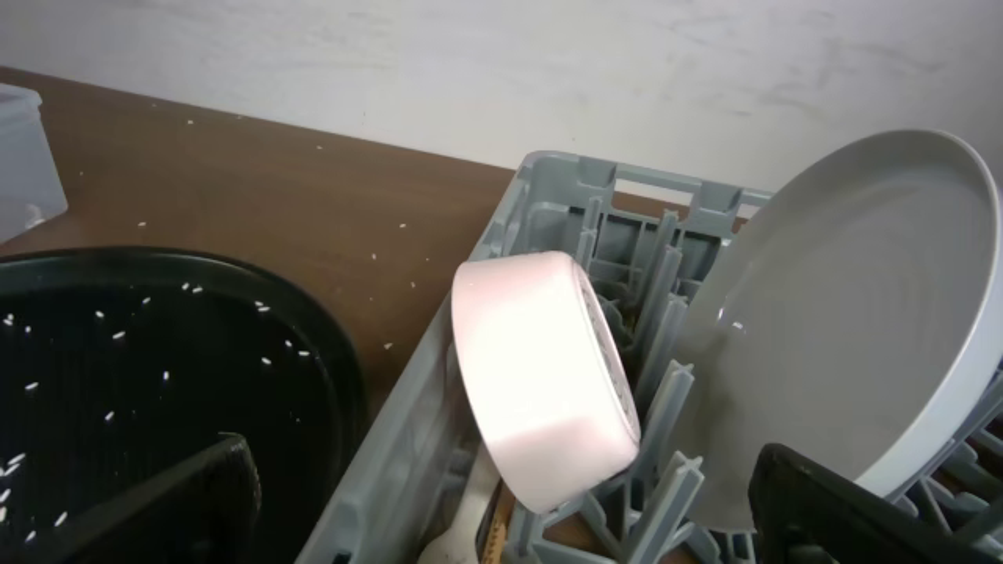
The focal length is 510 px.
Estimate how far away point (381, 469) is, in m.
0.166
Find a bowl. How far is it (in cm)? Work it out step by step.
Pixel: (541, 376)
Opposite edges: (503, 257), (581, 492)
Size in pixels = √((581 - 503)² + (492 - 257)²) = 248 px
Real size ≈ 10.3 cm
Distance from the camera = focal length · real size / size in pixels = 510 · 10.3 / 248 = 21.2 cm
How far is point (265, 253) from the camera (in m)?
0.430
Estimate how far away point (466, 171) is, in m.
0.612
